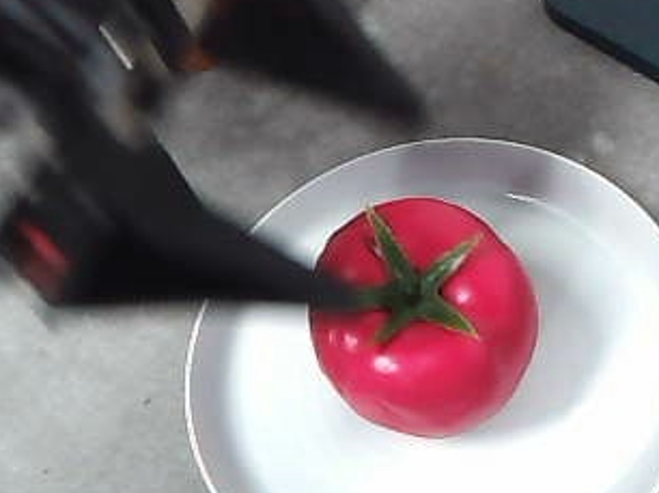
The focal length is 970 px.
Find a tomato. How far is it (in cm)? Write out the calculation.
Position in the image: (431, 356)
Endpoints: (424, 199), (424, 435)
Span in pixels = 435 - 199 = 236 px
Actual span ≈ 7.7 cm
Depth = focal length × actual span / span in pixels = 970 × 7.7 / 236 = 31.6 cm
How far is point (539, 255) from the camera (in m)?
0.367
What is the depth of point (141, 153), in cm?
25.5
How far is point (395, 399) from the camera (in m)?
0.305
